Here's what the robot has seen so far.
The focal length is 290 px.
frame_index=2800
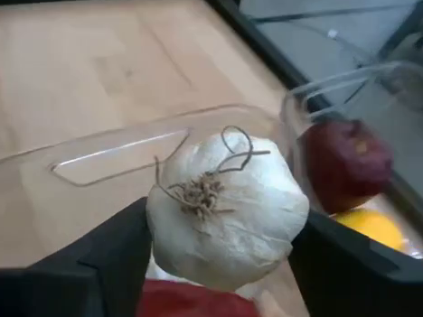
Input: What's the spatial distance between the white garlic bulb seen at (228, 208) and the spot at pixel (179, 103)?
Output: 24 cm.
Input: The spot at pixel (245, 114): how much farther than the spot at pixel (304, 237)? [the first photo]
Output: 24 cm.
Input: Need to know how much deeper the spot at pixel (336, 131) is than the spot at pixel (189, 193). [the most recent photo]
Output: 13 cm.
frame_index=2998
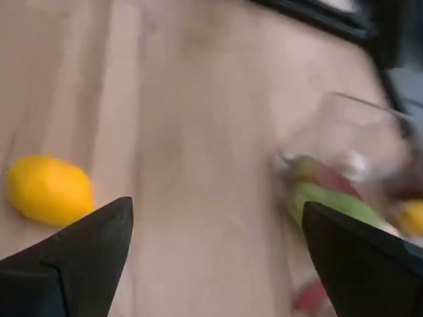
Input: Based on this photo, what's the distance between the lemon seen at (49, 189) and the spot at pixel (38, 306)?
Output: 18 cm.
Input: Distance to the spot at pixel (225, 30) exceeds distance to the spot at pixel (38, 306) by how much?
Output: 42 cm.
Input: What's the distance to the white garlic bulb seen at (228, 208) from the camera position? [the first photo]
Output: 9 cm.
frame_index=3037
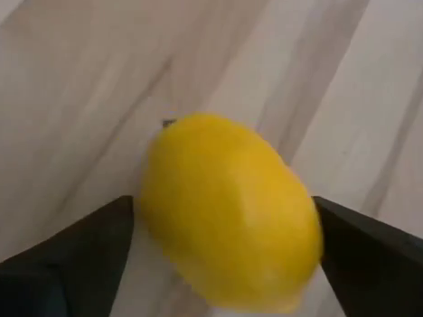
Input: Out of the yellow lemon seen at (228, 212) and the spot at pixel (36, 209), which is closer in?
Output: The yellow lemon seen at (228, 212).
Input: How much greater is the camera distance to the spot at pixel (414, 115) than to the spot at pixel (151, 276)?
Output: 5 cm.
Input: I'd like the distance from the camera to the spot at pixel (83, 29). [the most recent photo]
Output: 12 cm.
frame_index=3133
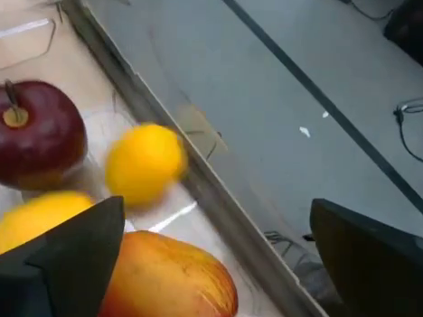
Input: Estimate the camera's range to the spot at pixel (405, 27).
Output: 187 cm.
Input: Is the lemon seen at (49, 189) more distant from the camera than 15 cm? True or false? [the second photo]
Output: True.
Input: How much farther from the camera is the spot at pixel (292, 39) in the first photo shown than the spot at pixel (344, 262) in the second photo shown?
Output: 217 cm.
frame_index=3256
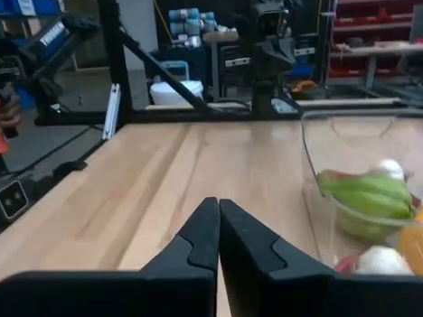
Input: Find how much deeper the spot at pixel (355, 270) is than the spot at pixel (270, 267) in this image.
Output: 21 cm.
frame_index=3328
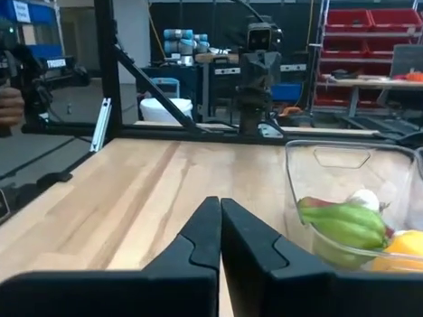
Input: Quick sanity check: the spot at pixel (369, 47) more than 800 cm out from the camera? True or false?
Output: False.
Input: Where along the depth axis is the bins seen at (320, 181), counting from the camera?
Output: 46 cm.
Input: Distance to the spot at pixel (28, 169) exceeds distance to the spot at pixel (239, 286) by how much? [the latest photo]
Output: 246 cm.
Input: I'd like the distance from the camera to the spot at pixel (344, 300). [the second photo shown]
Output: 8 cm.
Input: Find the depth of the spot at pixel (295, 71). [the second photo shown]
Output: 51 cm.
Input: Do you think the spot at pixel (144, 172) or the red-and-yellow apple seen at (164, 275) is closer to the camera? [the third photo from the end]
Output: The red-and-yellow apple seen at (164, 275).
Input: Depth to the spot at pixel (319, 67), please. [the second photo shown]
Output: 56 cm.
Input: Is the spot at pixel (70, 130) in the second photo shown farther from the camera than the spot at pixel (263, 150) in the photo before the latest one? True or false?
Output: False.
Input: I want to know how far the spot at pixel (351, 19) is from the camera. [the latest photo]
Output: 373 cm.
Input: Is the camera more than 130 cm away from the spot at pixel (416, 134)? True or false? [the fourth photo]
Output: True.
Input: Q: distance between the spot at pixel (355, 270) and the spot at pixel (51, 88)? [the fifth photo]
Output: 83 cm.
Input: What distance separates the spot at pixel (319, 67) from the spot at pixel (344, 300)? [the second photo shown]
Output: 54 cm.
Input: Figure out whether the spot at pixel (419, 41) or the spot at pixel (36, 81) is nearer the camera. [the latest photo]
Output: The spot at pixel (36, 81).
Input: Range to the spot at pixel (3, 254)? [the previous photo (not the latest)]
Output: 33 cm.
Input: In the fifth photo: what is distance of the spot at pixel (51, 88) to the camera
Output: 78 cm.
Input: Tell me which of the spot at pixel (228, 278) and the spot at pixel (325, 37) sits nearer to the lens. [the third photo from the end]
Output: The spot at pixel (228, 278).
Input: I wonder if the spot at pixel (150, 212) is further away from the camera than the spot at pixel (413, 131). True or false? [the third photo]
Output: False.
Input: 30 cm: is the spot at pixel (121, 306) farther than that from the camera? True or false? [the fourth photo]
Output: False.
